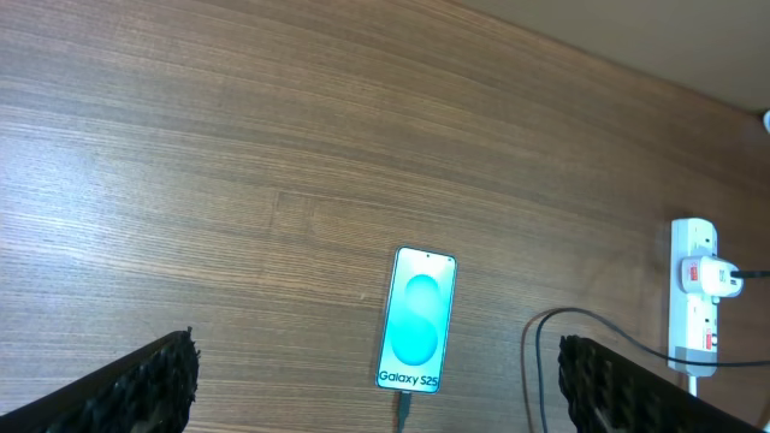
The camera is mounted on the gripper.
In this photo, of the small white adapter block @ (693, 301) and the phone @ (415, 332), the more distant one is the small white adapter block.
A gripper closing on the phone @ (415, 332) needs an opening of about 3 in.
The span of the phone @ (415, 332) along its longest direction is 6 in.
